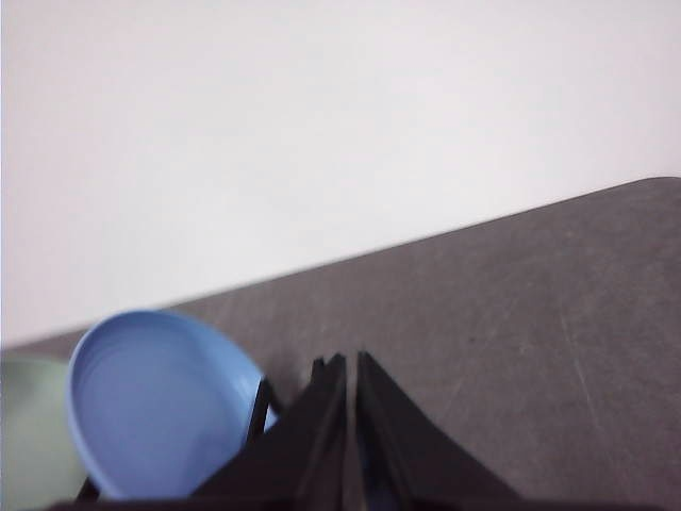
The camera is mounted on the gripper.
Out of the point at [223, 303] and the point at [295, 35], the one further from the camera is the point at [223, 303].
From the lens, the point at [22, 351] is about 817 mm away.
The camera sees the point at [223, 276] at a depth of 820 mm.
